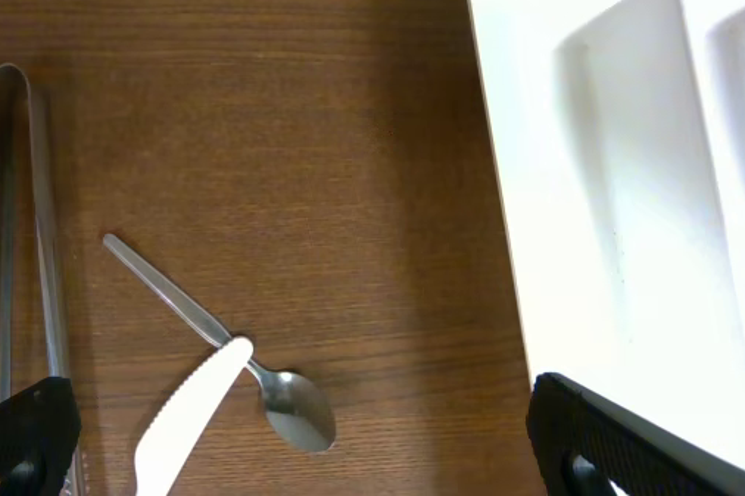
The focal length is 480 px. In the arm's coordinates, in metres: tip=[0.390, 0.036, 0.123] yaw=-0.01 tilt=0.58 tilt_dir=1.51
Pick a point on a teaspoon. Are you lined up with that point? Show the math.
Teaspoon: at (224, 340)
Where the gripper would land: (295, 336)
Gap right in the picture ≈ -0.033 m
Gap up in the picture ≈ -0.001 m
Picture right, in the arm's axes = (cos(yaw), sin(yaw)) = (cos(-0.01), sin(-0.01)) = (1.000, -0.010)
Picture up, in the arm's axes = (-sin(yaw), cos(yaw)) = (0.010, 1.000)
Move = gap right × picture right + gap up × picture up = -0.033 × (1.000, -0.010) + (-0.001) × (0.010, 1.000) = (-0.033, -0.001) m
Goal = tip + move = (0.390, 0.036) + (-0.033, -0.001) = (0.357, 0.035) m
Distance to move = √((-0.033)² + (-0.001)²) = 0.033 m
Lined up (within 0.02 m)? 0.033 ≥ 0.02, so no
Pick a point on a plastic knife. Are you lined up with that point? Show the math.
Plastic knife: at (189, 414)
Where the gripper would land: (295, 336)
Gap right in the picture ≈ -0.049 m
Gap up in the picture ≈ -0.034 m
Picture right, in the arm's axes = (cos(yaw), sin(yaw)) = (cos(-0.01), sin(-0.01)) = (1.000, -0.010)
Picture up, in the arm's axes = (-sin(yaw), cos(yaw)) = (0.010, 1.000)
Move = gap right × picture right + gap up × picture up = -0.049 × (1.000, -0.010) + (-0.034) × (0.010, 1.000) = (-0.049, -0.034) m
Goal = tip + move = (0.390, 0.036) + (-0.049, -0.034) = (0.341, 0.002) m
Distance to move = √((-0.049)² + (-0.034)²) = 0.060 m
Lined up (within 0.02 m)? 0.060 ≥ 0.02, so no
